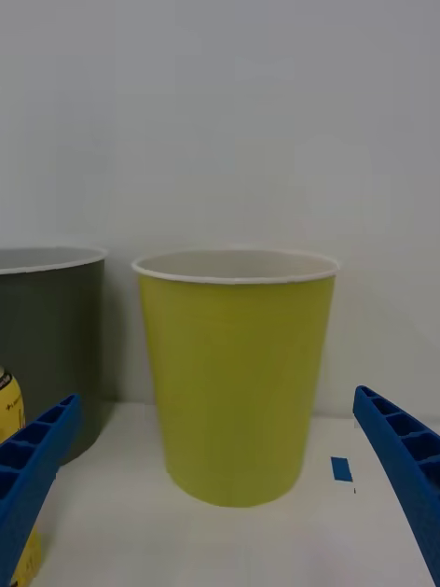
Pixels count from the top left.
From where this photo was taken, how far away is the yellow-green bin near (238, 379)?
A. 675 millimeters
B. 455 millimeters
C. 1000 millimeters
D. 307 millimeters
D.
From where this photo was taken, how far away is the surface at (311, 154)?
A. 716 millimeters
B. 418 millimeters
B.
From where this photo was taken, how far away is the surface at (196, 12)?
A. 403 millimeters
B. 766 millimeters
A.
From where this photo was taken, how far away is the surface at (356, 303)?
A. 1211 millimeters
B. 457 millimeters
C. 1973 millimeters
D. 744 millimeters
B.
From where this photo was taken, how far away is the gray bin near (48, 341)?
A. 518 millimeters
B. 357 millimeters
B.
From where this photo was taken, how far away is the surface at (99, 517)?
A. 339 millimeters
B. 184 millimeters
A.
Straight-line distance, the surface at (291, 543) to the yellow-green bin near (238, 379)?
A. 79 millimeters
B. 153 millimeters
B.
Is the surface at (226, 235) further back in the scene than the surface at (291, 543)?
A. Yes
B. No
A.
